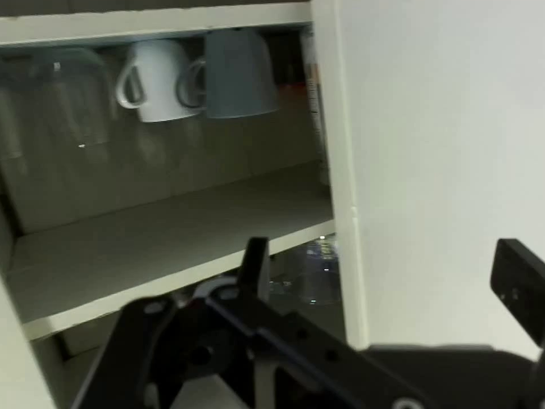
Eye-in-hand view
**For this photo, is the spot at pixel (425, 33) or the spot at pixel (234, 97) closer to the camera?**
The spot at pixel (425, 33).

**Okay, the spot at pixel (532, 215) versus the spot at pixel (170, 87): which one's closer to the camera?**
The spot at pixel (532, 215).

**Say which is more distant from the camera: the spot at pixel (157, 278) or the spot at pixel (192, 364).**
The spot at pixel (157, 278).

